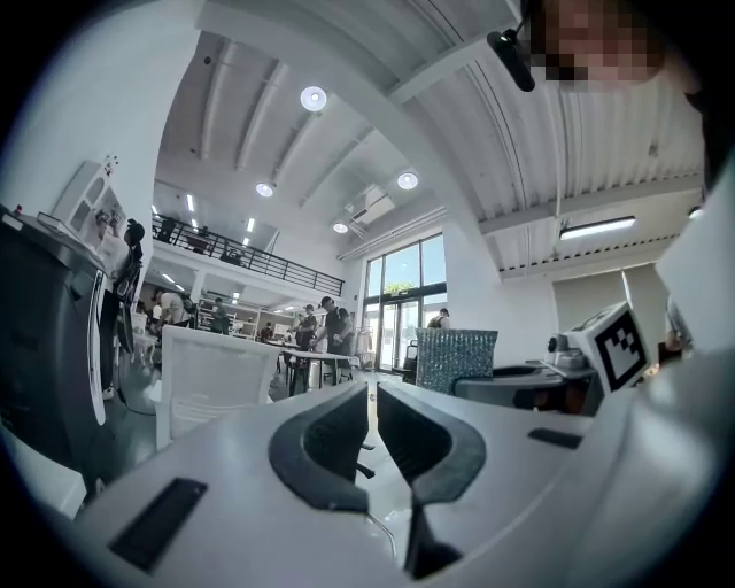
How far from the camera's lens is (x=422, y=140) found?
1019 millimetres

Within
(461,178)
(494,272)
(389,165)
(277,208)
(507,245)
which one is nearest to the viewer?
(461,178)

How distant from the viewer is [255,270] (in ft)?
16.457

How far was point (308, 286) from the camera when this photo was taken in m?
6.463

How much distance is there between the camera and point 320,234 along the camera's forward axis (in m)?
6.626

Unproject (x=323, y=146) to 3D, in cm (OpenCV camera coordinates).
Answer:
(-116.6, -382.8, 356.3)

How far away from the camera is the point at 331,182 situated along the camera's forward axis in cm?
464.5

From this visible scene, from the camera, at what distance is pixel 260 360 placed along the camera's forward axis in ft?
1.974

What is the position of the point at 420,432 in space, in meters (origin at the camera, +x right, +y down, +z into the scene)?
(0.024, 0.064, 0.065)

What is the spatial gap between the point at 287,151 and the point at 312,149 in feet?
2.500

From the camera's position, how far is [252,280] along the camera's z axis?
15.834 ft

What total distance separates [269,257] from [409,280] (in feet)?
15.874

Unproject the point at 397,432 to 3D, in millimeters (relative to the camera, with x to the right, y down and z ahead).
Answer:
(16, 76, 79)

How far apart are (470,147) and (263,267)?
19.876 feet

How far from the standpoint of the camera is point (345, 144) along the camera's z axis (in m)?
3.480

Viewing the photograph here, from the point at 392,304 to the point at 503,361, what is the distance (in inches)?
146.51

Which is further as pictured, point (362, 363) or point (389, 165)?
point (362, 363)

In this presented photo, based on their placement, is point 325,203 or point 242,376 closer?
point 242,376

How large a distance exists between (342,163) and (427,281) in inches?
163.96

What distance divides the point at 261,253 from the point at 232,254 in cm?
94.0

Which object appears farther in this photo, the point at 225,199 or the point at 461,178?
the point at 225,199

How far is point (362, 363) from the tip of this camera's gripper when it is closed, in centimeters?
591.4

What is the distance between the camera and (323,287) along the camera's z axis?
695.6 cm

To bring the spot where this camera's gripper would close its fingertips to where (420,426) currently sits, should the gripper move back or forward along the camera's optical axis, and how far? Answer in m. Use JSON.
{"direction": "back", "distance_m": 0.045}

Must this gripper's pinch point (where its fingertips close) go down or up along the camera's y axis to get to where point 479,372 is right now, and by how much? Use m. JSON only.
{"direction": "down", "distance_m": 0.025}

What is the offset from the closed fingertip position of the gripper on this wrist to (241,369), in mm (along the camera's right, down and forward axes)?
(-510, 245, 449)

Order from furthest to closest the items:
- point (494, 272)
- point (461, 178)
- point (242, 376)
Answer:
point (494, 272) → point (461, 178) → point (242, 376)
